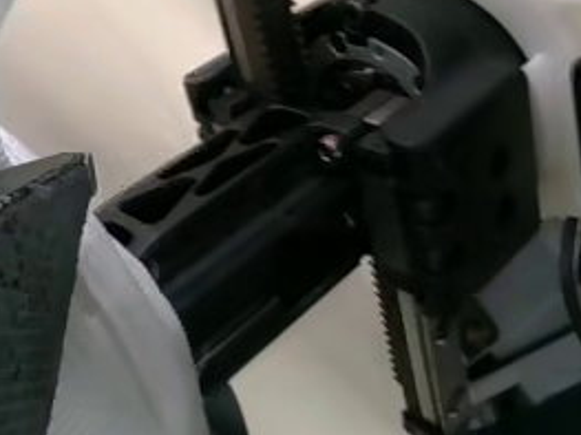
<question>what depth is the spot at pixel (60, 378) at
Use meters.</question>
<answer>0.099 meters from the camera.</answer>
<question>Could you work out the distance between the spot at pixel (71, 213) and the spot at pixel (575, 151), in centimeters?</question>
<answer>It's about 8.8 centimeters.</answer>
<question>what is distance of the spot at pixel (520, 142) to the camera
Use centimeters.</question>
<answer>14.6 centimeters.</answer>
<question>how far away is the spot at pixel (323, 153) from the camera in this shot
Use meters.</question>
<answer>0.143 meters, roughly.</answer>
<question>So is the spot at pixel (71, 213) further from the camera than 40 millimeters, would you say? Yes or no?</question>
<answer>yes</answer>
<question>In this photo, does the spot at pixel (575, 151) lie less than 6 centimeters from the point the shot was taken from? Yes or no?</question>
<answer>no</answer>
